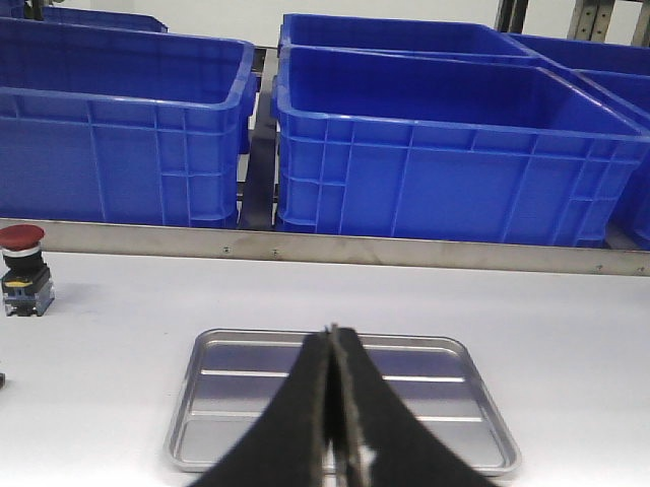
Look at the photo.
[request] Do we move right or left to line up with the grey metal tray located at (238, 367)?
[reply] Left
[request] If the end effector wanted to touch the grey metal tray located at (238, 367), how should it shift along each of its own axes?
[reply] Left: 73 mm, down: 177 mm and forward: 246 mm
